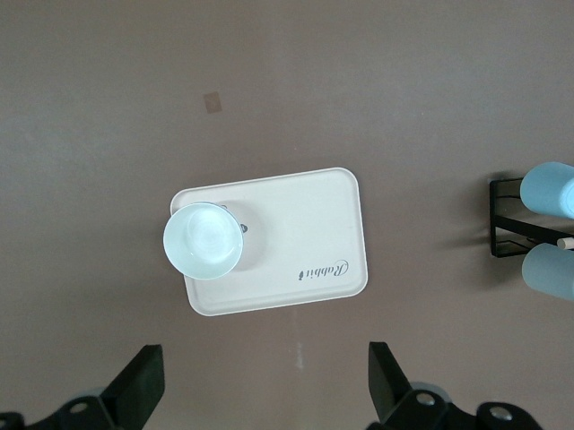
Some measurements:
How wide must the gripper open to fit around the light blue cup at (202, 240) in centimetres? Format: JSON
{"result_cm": 11.9}
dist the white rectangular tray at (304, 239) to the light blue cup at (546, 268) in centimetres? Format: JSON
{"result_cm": 35.0}
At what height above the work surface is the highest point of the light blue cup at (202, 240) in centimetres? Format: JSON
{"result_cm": 5.3}
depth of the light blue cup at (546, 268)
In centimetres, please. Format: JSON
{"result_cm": 47.8}
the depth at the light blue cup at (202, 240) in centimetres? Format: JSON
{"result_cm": 56.3}
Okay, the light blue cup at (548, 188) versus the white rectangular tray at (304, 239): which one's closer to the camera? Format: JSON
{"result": "light blue cup"}
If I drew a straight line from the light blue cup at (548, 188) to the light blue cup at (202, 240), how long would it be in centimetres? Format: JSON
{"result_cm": 49.8}
